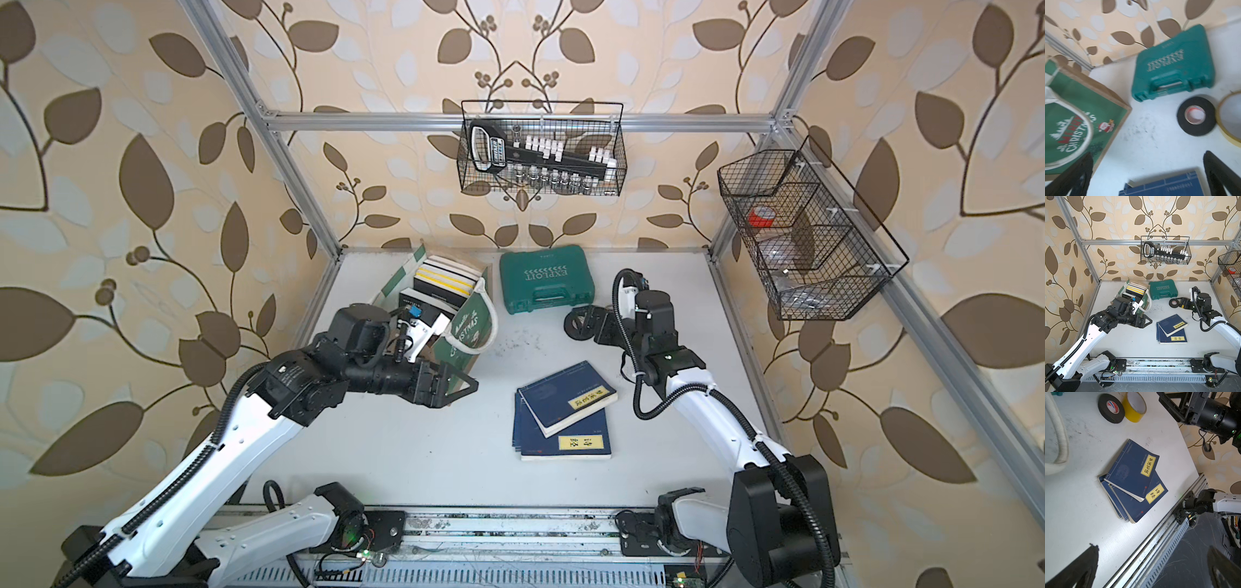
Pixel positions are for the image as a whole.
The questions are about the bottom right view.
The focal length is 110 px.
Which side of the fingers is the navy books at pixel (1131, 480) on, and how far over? left 2.5 in
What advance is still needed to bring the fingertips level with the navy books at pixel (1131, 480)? approx. 9.9 in
